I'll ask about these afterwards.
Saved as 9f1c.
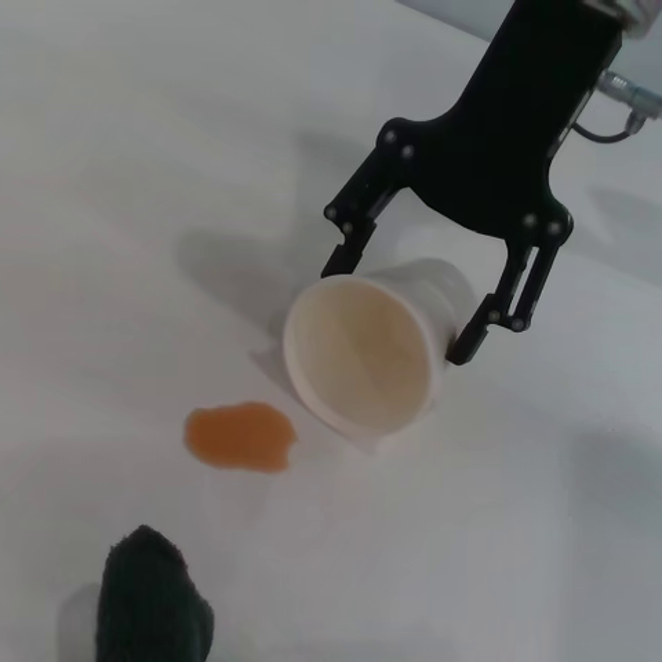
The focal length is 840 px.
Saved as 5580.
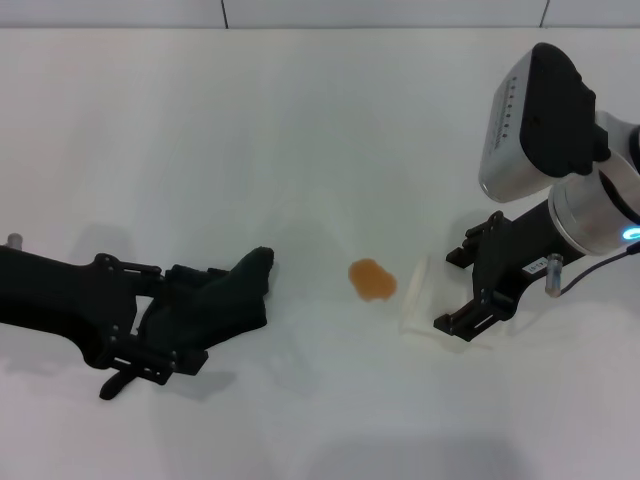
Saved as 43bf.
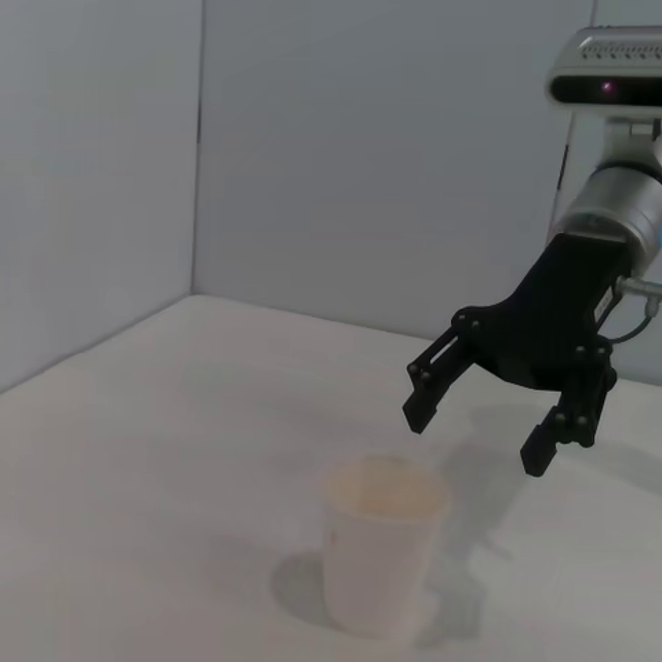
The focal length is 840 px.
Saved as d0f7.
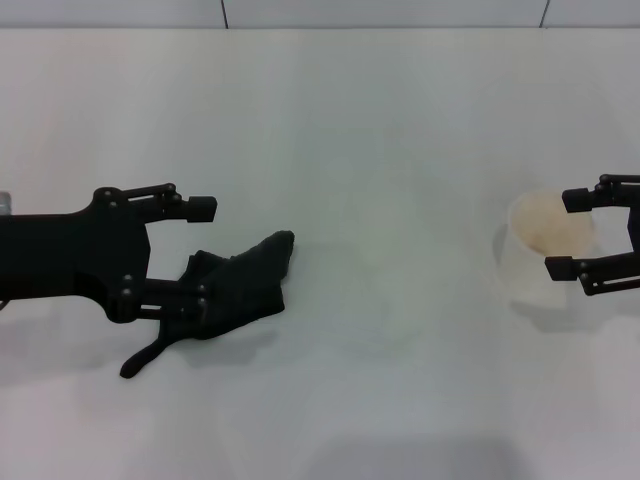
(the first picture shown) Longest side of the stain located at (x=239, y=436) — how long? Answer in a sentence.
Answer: It measures roughly 4.7 cm.
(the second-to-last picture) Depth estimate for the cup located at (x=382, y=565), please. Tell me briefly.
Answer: Close to 44.1 cm.
